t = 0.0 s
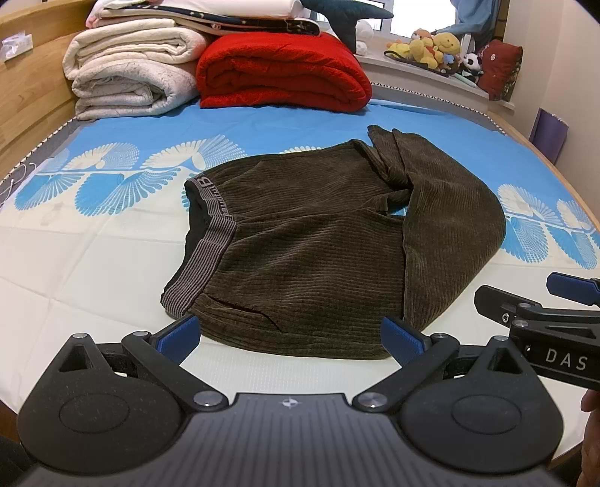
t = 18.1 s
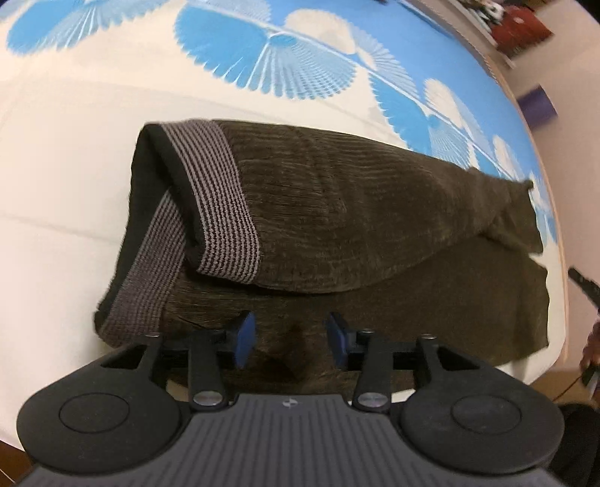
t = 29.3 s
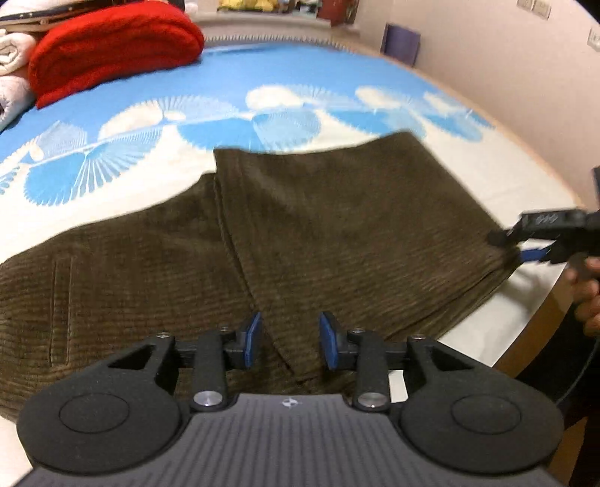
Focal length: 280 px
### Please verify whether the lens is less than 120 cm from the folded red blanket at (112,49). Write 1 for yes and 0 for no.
1

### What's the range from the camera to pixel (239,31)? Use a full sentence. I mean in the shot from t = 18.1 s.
From the look of it, pixel (239,31) is 26.1 cm from the camera.

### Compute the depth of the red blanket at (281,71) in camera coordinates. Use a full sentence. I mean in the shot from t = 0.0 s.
Measured from the camera, the red blanket at (281,71) is 69.9 cm away.

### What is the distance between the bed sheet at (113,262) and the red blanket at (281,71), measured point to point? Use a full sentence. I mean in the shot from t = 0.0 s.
The bed sheet at (113,262) and the red blanket at (281,71) sit about 69.0 cm from each other.

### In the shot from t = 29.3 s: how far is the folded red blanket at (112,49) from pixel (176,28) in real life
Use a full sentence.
The distance of pixel (176,28) from the folded red blanket at (112,49) is about 19.3 cm.

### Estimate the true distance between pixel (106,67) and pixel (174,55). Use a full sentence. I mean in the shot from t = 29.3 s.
Going straight from pixel (106,67) to pixel (174,55) covers 21.3 cm.

